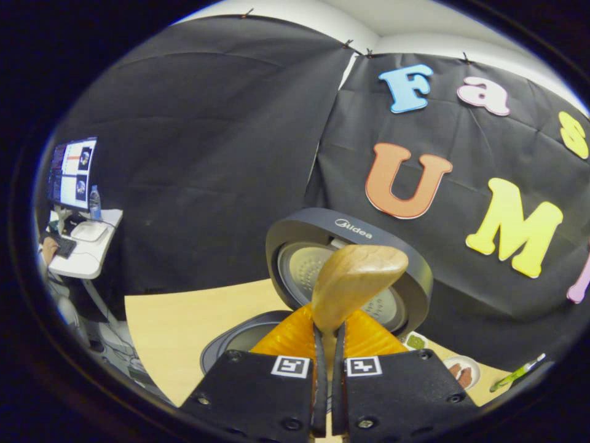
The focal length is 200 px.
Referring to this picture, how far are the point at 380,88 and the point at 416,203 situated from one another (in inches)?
27.00

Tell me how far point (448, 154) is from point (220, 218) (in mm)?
1085

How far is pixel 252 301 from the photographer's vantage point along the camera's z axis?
21.53 inches

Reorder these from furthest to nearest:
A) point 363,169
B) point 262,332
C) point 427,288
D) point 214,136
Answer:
point 214,136
point 363,169
point 262,332
point 427,288

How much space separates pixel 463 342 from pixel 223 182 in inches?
53.72

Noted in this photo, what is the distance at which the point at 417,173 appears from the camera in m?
0.613

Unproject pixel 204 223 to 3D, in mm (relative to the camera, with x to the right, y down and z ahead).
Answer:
(-508, 11, 1028)

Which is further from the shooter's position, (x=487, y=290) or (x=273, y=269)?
(x=487, y=290)

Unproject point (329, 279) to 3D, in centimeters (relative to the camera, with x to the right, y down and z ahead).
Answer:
(1.5, 3.0, 8.5)

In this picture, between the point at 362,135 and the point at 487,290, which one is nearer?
the point at 487,290

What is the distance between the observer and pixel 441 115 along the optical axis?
515 millimetres

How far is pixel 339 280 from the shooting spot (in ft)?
0.267

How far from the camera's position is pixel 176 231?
100.1 cm

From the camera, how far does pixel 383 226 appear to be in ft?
2.327

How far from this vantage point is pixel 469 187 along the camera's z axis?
0.478 metres

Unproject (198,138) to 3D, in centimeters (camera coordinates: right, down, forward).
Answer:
(-53.8, -49.5, 88.4)

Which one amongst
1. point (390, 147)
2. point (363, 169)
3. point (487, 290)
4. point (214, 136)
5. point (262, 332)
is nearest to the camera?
point (262, 332)

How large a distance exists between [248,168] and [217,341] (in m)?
0.827

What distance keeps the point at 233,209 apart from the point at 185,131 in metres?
0.567

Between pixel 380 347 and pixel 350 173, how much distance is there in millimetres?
825

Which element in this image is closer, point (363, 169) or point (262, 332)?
point (262, 332)

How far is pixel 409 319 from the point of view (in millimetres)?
150

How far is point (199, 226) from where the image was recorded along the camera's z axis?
1045mm
